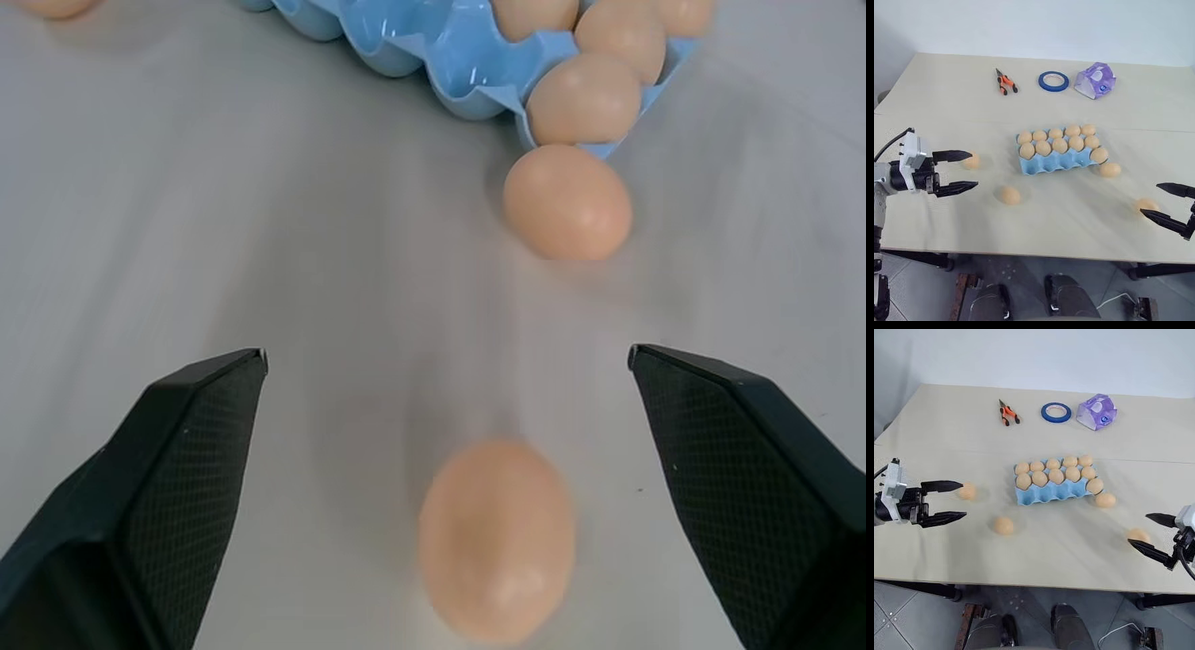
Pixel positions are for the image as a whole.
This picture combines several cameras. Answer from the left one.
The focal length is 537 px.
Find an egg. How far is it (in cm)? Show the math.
Position in the image: (496, 555)
Opposite edges: (419, 543), (573, 543)
Span in the image = 573 - 419 = 154 px
Actual span ≈ 3.9 cm
Depth = focal length × actual span / span in the image = 537 × 3.9 / 154 = 13.6 cm
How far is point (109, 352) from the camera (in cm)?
18.0
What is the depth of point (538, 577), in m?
0.123
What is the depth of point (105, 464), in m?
0.060
